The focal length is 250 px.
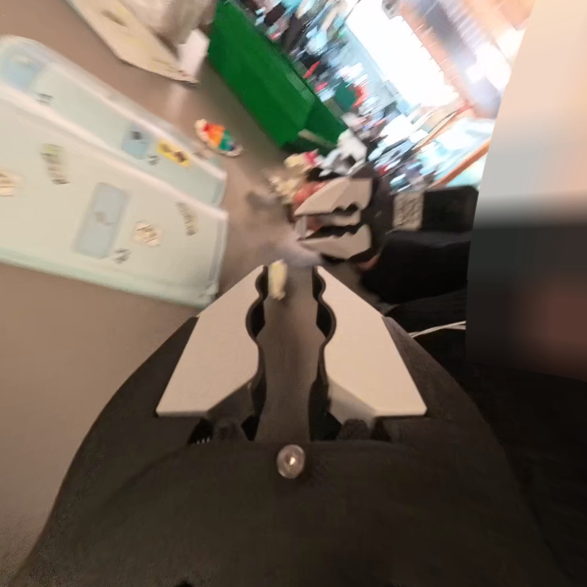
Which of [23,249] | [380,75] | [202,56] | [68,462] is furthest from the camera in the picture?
[380,75]

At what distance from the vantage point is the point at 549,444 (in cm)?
17.6

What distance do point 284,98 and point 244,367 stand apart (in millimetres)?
557

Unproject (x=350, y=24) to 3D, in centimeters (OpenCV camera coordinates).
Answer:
(103.9, -487.3, 446.3)

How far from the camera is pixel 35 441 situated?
0.105 meters

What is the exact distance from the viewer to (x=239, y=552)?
0.039m

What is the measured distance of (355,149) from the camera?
227.4 centimetres

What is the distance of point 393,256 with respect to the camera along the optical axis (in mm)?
385

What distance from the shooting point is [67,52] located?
24.9 cm

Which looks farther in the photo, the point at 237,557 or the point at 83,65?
the point at 83,65

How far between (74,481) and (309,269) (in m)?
0.294

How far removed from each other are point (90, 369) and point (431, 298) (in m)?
0.379

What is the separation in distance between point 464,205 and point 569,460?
0.666ft

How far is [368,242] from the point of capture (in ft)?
0.829

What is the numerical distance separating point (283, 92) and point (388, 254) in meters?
0.368

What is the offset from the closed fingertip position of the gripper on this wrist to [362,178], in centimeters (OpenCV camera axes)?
(6.1, -8.7, 6.7)

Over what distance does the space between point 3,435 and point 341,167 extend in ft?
4.917

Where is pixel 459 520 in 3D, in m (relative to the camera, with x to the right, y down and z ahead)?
(0.029, 0.039, 0.043)

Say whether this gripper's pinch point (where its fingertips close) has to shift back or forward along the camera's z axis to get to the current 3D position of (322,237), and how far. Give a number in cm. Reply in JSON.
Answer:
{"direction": "forward", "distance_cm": 3.6}

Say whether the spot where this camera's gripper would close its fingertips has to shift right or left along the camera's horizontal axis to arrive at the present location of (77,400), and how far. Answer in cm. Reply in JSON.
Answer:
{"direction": "left", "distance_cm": 10.6}

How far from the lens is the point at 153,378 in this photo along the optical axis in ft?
0.234

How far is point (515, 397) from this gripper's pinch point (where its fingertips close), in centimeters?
21.9

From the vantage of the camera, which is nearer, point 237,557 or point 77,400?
point 237,557

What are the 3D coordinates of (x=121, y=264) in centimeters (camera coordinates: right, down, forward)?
(-11.4, -1.9, 16.3)

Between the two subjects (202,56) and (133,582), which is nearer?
(133,582)

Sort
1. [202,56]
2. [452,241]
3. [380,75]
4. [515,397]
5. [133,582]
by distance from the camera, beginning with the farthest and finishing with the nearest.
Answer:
1. [380,75]
2. [202,56]
3. [452,241]
4. [515,397]
5. [133,582]

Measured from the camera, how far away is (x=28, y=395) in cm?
11.1
